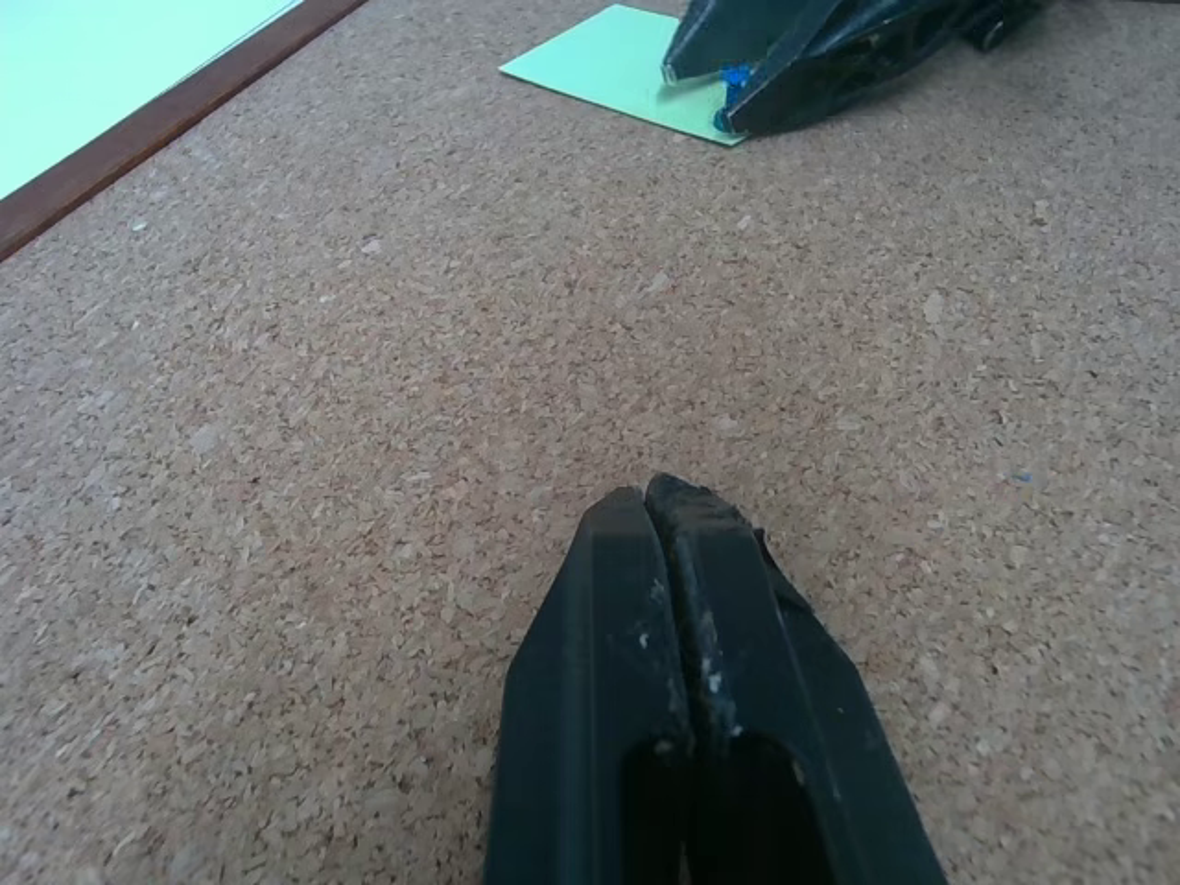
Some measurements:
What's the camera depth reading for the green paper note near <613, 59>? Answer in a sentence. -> The range from the camera to the green paper note near <613, 59> is 0.195 meters.
